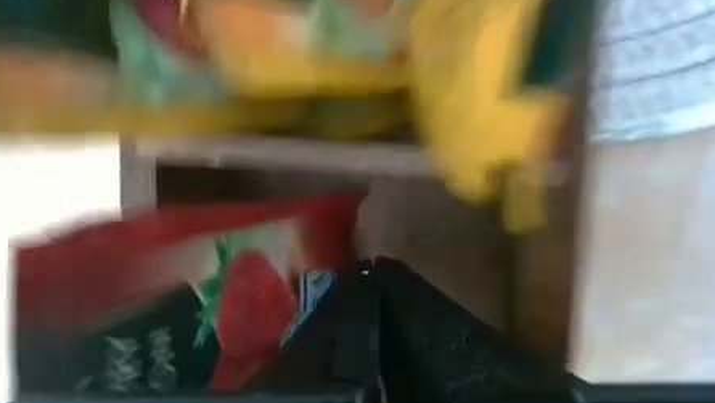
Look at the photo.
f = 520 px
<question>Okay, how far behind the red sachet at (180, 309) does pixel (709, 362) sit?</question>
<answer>37 millimeters</answer>
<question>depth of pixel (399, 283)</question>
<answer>93 millimeters</answer>
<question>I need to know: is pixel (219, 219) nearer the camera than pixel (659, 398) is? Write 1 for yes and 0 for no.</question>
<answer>0</answer>
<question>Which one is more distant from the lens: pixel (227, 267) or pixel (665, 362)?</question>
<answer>pixel (665, 362)</answer>
